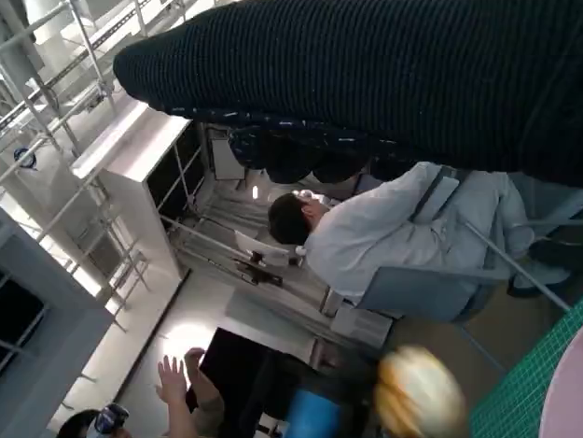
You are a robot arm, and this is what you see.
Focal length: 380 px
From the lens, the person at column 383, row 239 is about 107 cm away.
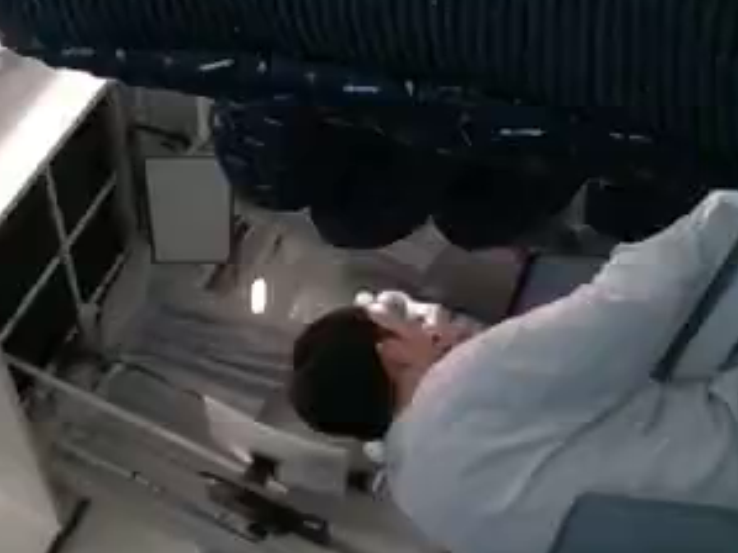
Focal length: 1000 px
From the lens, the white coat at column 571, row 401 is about 110 cm away.
